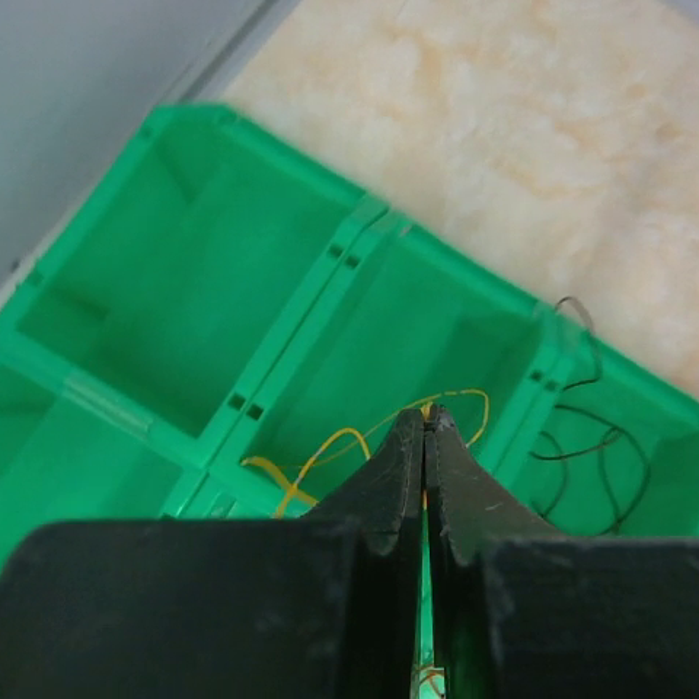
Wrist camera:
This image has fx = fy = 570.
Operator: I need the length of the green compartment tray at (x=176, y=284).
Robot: 0.169 meters
